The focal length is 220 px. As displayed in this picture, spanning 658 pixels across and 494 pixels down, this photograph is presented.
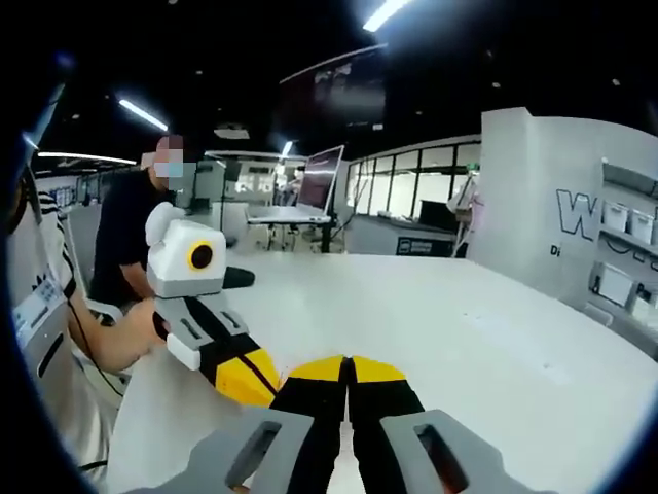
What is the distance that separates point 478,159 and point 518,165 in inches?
54.57

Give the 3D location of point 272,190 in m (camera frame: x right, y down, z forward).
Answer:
(-1.672, -1.621, 4.907)

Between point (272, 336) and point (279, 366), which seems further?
point (272, 336)

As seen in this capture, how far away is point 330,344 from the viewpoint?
302 mm

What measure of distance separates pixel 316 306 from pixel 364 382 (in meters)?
0.33

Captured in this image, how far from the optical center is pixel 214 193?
4.47 meters

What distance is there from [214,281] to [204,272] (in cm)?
1.8

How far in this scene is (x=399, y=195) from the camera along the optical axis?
194.06 inches

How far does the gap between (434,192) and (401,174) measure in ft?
3.68

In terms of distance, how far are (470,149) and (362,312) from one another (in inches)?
163.87

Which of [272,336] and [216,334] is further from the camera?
[272,336]

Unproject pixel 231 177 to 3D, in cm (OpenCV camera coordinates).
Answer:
(-185.1, -135.0, 313.9)

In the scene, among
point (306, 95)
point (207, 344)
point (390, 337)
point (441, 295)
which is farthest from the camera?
point (306, 95)

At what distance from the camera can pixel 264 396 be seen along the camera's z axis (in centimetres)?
12.6

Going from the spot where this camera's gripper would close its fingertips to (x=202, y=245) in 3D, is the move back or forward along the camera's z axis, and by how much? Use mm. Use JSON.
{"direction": "forward", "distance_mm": 35}

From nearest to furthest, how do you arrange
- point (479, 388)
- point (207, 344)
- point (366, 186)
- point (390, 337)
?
point (207, 344)
point (479, 388)
point (390, 337)
point (366, 186)

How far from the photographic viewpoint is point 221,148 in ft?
14.35

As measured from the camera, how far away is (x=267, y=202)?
15.995 feet

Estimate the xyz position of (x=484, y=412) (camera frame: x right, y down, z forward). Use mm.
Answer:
(173, 187, 170)

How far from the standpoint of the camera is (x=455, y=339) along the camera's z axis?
1.104ft

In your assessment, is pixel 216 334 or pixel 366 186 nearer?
pixel 216 334

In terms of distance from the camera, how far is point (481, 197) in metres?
2.39

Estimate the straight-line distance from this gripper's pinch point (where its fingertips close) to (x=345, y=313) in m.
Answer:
0.27

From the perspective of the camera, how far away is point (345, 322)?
0.37 meters

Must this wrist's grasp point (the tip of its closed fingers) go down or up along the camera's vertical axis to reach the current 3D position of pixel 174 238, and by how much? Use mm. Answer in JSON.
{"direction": "up", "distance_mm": 72}

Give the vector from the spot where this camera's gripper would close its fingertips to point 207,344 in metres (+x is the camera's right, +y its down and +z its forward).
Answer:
(-0.117, 0.013, 0.010)

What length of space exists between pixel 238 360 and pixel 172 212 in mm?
148
